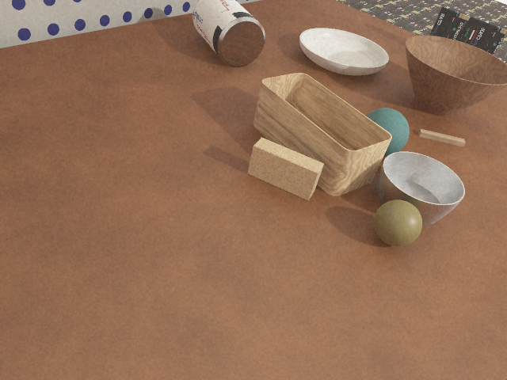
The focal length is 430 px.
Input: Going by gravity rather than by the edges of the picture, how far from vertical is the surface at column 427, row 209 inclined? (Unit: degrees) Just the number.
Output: 8
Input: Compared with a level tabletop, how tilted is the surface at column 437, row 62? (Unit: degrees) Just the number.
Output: 58
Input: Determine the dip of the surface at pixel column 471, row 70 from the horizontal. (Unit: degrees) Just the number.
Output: 59
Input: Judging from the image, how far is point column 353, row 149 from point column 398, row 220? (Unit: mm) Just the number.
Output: 136
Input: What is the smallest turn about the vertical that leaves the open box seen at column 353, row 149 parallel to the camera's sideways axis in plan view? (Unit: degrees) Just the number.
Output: 54
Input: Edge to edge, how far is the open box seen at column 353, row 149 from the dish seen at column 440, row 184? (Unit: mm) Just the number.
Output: 3
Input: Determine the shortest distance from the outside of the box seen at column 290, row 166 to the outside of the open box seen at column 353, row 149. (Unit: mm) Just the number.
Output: 10
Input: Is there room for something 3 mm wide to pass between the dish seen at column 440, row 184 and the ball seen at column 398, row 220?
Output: Yes.
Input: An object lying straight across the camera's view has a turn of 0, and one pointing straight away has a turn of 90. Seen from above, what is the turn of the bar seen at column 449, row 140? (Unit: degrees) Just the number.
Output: 9
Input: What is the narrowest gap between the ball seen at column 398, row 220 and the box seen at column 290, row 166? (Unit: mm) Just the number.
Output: 64
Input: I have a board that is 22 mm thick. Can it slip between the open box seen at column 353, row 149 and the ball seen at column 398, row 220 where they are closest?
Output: Yes.
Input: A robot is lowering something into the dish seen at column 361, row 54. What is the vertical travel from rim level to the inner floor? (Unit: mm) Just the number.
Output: 21
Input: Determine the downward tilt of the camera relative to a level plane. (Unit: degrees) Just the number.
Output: 40
